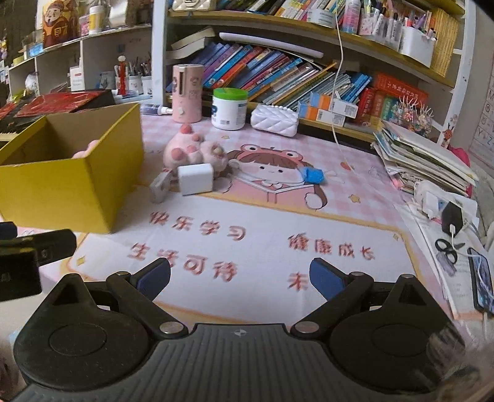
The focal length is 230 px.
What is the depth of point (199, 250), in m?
0.282
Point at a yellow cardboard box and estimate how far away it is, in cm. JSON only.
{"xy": [71, 189], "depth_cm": 22.4}
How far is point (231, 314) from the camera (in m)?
0.222
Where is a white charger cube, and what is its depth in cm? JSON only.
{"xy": [196, 179], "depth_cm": 34.8}
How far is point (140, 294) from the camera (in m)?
0.073
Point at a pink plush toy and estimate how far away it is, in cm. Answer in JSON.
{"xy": [191, 151], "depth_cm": 35.5}
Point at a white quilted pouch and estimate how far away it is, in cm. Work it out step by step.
Location: (274, 120)
Opposite edges: (251, 114), (298, 125)
Size in the image = √((298 - 251)² + (125 - 114)²) = 48 px
Physical size ≈ 12.4 cm
Distance = focal length × physical size / size in the image = 230 × 12.4 / 48 = 59.4 cm
